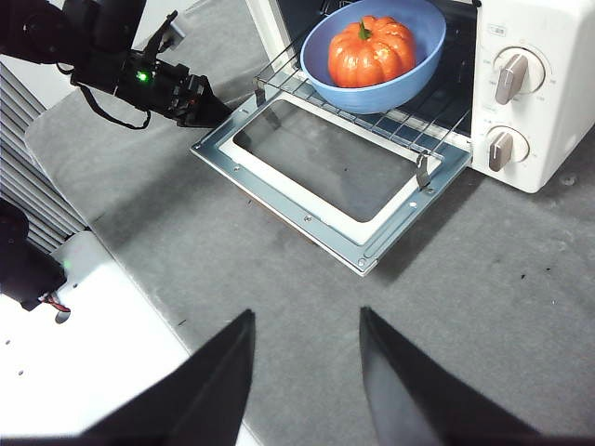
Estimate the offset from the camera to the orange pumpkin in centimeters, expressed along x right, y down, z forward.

(6.1, -15.2, 37.5)

